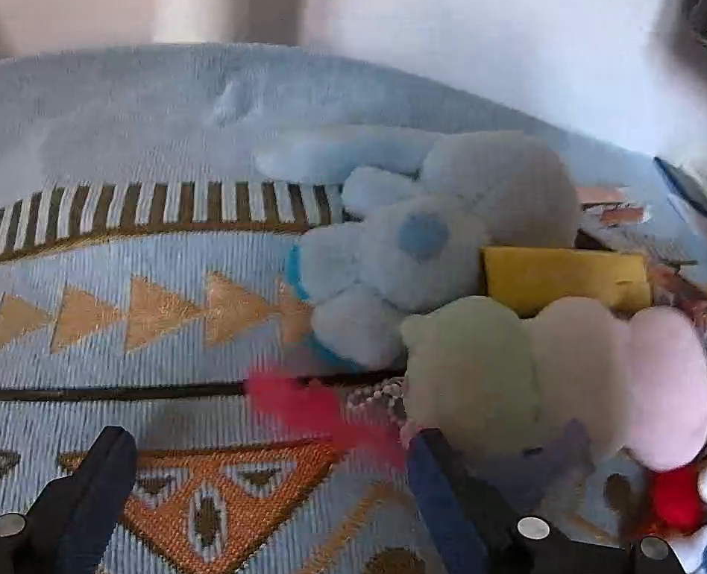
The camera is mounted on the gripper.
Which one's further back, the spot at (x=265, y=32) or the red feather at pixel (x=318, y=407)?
the spot at (x=265, y=32)
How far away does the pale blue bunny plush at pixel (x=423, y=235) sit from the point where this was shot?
14.4 cm
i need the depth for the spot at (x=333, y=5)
26.4 cm
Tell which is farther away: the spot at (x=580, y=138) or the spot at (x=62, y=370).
the spot at (x=580, y=138)
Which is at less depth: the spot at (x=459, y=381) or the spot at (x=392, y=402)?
the spot at (x=459, y=381)
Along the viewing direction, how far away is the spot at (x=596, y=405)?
11.0 cm
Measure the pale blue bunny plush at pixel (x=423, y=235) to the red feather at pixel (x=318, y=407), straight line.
6.2 cm
